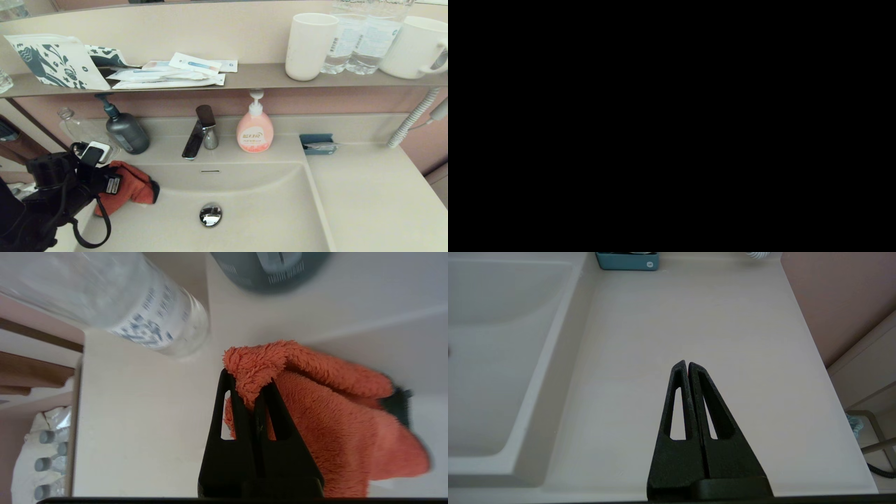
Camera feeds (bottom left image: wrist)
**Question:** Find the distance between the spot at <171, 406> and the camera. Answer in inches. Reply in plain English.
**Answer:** The depth is 9.5 inches.

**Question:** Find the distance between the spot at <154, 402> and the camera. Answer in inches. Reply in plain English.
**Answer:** The depth is 10.0 inches.

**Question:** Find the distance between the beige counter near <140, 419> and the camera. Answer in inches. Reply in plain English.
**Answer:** The depth is 10.1 inches.

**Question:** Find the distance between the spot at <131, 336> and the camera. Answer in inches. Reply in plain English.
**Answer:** The depth is 7.4 inches.

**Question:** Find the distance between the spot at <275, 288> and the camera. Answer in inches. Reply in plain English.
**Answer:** The depth is 6.1 inches.

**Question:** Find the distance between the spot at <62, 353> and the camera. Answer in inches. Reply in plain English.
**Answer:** The depth is 15.7 inches.

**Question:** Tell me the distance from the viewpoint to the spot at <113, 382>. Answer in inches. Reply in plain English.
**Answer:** The spot at <113, 382> sits about 11.3 inches away.

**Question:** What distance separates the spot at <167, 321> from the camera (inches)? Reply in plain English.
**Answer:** That's 7.5 inches.

